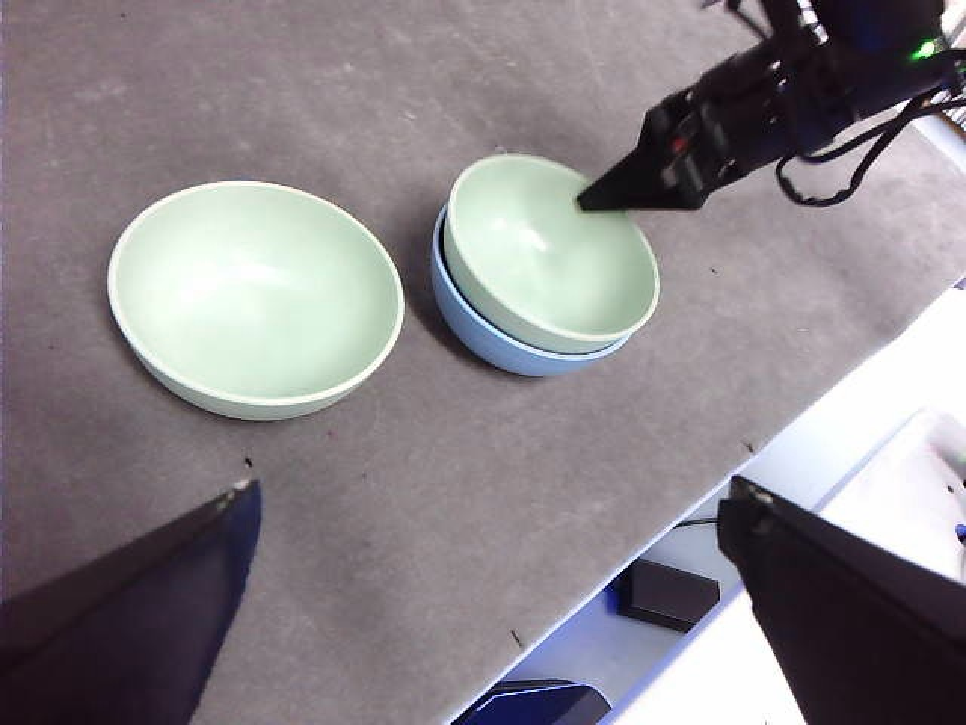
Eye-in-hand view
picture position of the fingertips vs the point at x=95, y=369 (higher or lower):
lower
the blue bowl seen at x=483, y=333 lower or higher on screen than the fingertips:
higher
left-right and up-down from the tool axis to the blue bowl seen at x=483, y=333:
0.006 metres to the left, 0.046 metres down
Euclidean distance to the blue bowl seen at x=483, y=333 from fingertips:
0.253 metres
